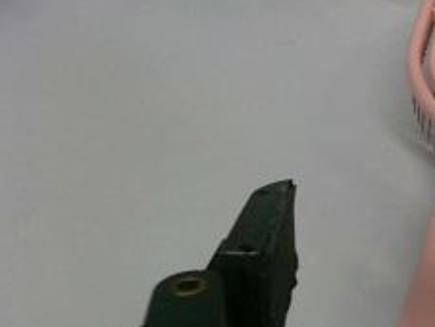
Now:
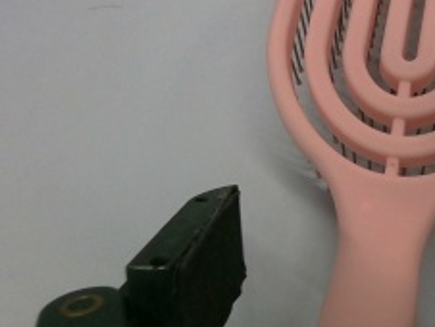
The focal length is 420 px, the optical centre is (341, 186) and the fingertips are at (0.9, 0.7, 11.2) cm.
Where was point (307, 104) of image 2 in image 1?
[431, 87]
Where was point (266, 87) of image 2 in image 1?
[404, 79]
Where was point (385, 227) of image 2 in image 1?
out of view
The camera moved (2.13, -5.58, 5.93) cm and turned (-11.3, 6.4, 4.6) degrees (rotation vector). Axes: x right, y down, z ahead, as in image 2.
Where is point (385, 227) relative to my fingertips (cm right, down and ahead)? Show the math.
Match in image 1: out of view, so can't triangulate
Depth by eye ~ 9.6 cm
Right of the camera = (x - centre x) * depth / focal length = (385 - 341) * 9.6 / 420 = 1.0 cm
Down from the camera = (y - centre y) * depth / focal length = (227 - 186) * 9.6 / 420 = 0.9 cm
Offset = (right, down, depth) - fingertips = (1.0, 0.9, 9.6) - (0.9, 0.7, 11.2) = (0.1, 0.2, -1.6) cm
Would closing now pinch that exact spot? yes
